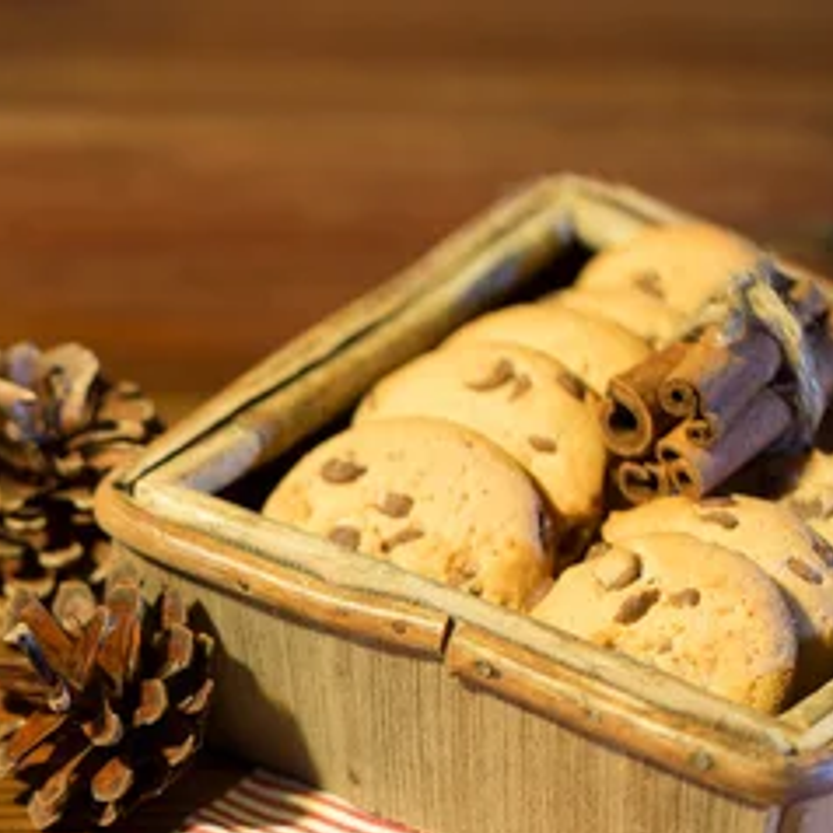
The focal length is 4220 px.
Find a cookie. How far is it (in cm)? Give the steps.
Location: (425, 505)
Edges: (295, 467), (547, 547)
Size in pixels = sqrt((547 - 295)^2 + (547 - 467)^2) = 264 px
Physical size: about 5.8 cm
Distance = focal length * physical size / size in pixels = 4220 * 5.8 / 264 = 92.7 cm
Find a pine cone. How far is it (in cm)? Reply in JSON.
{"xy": [26, 470], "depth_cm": 99.3}
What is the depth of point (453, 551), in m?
0.93
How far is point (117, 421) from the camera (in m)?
0.99
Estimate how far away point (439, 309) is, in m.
1.01
